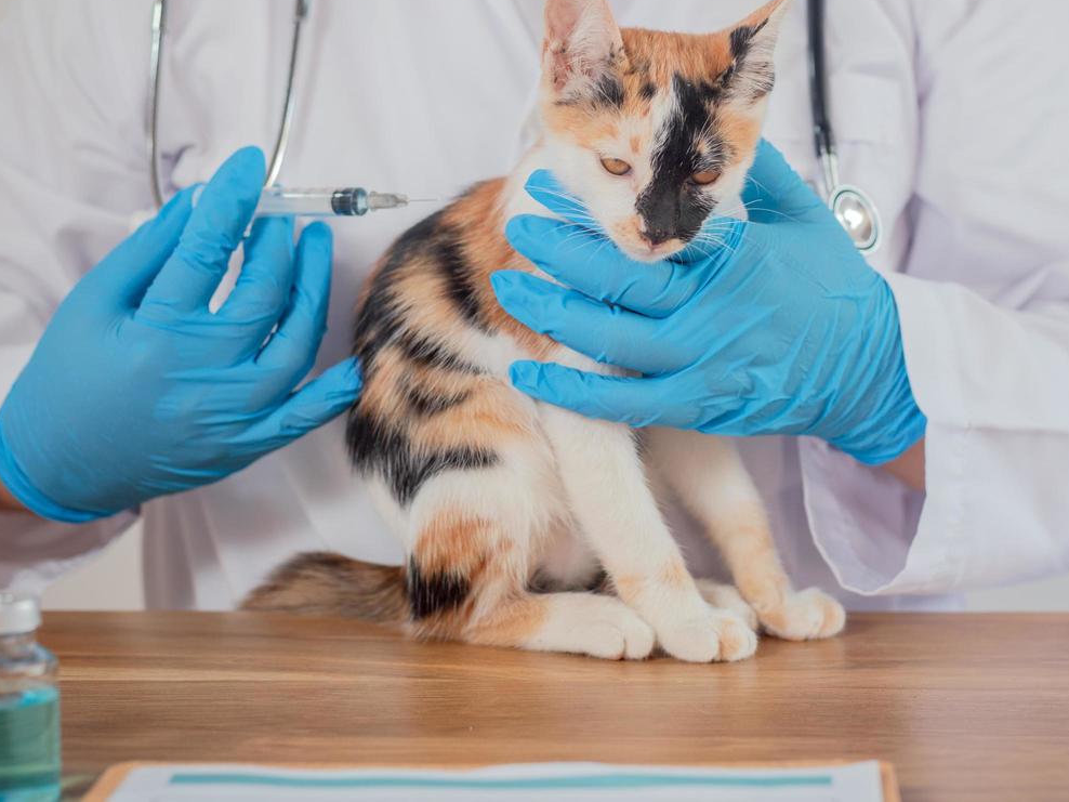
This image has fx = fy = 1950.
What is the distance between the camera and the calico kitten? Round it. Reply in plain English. The z-distance from the camera to the calico kitten is 85 centimetres.
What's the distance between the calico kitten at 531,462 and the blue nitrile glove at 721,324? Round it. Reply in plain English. Taking depth into account, the calico kitten at 531,462 and the blue nitrile glove at 721,324 are 10 centimetres apart.
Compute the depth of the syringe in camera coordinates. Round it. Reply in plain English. The estimated depth of the syringe from the camera is 92 centimetres.
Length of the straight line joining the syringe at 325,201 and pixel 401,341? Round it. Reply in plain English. The actual distance between the syringe at 325,201 and pixel 401,341 is close to 9 centimetres.
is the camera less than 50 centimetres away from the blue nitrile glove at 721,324 No
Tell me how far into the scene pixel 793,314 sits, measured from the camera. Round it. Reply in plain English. Along the camera's viewing axis, pixel 793,314 is 88 centimetres out.
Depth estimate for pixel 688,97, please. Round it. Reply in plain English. Along the camera's viewing axis, pixel 688,97 is 82 centimetres out.
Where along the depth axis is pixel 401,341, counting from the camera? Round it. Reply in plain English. Pixel 401,341 has a depth from the camera of 88 centimetres.
